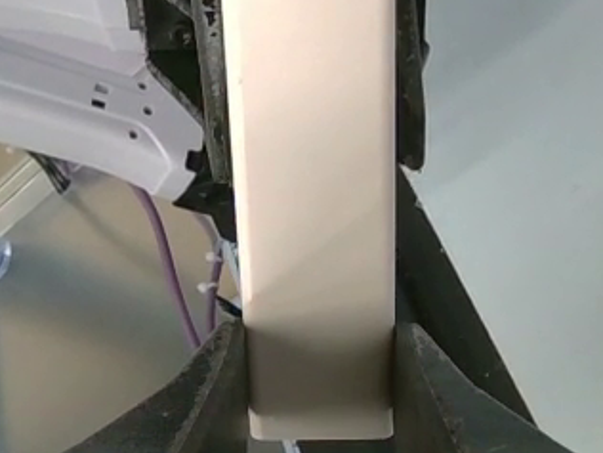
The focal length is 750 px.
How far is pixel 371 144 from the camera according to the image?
0.419ft

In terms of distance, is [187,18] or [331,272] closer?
[331,272]

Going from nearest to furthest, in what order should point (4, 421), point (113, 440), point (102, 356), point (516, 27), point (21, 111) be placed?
point (113, 440) → point (21, 111) → point (516, 27) → point (102, 356) → point (4, 421)

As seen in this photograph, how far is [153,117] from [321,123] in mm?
344

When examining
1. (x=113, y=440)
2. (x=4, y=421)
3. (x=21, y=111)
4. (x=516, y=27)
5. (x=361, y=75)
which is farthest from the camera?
(x=4, y=421)

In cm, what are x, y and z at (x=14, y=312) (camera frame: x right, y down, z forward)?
(-30.6, 9.2, 80.2)

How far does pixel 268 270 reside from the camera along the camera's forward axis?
0.134m

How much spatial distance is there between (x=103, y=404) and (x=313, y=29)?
1.975 feet

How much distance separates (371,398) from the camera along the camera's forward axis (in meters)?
0.141

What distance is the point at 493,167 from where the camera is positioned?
1.725 feet

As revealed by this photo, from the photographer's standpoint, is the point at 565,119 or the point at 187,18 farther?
the point at 565,119

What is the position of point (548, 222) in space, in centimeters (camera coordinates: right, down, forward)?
(16.3, -0.2, 48.5)

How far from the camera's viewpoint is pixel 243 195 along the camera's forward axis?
0.430ft

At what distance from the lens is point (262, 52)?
0.124m

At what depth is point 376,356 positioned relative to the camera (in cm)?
13.8

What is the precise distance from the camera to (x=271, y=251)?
0.133 m

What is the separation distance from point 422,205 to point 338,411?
42.0 cm

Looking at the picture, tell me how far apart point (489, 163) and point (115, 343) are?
375mm

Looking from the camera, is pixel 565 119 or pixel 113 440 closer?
pixel 113 440

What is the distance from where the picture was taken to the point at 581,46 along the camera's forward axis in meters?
0.519

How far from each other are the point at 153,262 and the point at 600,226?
404 millimetres

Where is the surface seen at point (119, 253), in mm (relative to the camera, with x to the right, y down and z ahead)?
(-177, 26, 734)

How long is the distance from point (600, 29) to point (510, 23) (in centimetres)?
7.0
